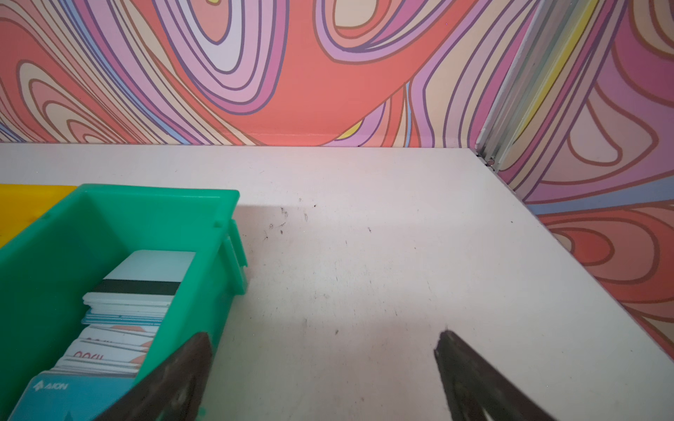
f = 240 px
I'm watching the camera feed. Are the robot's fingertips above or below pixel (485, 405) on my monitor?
Above.
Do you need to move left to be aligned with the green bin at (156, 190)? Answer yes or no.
Yes.
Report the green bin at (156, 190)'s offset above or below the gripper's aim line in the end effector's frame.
21 mm up.
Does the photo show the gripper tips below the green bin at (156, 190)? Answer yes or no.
Yes.
